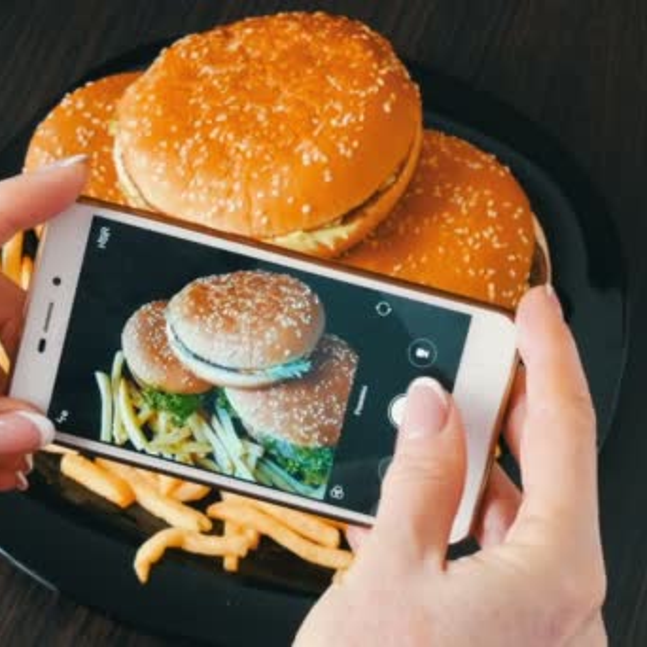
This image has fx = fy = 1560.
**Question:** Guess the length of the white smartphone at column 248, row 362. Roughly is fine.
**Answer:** 15 cm

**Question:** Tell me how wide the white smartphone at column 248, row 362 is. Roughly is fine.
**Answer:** 7 cm

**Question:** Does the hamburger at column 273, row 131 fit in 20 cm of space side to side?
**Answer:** Yes

